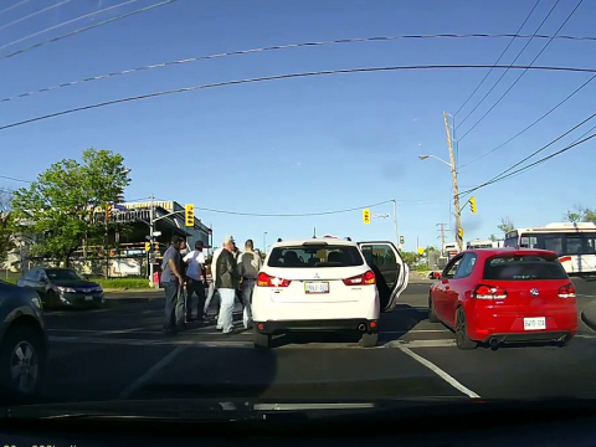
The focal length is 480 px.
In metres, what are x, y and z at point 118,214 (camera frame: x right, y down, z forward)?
(-16.41, -0.84, 44.13)

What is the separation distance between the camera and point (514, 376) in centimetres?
564

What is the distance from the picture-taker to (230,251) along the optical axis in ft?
32.5

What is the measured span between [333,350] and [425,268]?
51782 millimetres

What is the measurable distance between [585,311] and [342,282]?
8457 mm

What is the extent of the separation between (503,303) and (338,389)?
3.68 meters

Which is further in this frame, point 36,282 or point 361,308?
point 36,282

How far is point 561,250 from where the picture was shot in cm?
2952

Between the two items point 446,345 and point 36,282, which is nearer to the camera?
point 446,345

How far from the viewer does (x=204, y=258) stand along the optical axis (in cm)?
1230

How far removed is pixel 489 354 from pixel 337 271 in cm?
265

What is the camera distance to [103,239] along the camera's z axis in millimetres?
41764

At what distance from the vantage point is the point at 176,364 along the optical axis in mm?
6563

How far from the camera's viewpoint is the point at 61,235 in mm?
38184

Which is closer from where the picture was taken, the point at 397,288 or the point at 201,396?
the point at 201,396

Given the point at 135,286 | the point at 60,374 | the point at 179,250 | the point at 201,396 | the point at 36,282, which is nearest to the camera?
the point at 201,396

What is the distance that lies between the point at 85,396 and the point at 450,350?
5410 millimetres

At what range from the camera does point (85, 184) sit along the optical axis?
40600 mm

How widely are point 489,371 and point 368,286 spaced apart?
6.83 feet

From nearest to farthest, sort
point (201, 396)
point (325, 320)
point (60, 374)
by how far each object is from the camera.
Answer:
1. point (201, 396)
2. point (60, 374)
3. point (325, 320)

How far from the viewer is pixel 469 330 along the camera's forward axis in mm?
7527

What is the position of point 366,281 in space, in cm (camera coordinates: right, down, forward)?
(105, 88, 734)

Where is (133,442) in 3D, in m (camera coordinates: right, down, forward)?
(-0.82, 1.10, 2.40)
